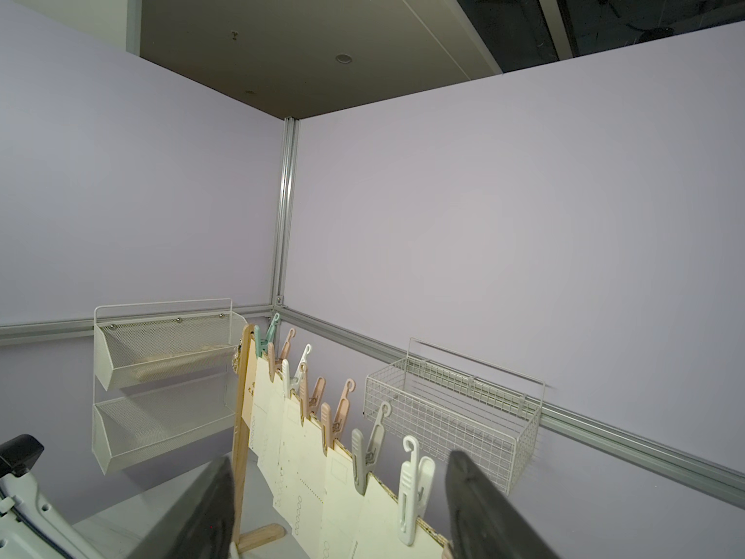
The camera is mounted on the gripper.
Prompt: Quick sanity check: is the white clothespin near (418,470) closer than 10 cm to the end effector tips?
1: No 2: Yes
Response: 1

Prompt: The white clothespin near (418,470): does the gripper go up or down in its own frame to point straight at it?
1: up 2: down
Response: 2

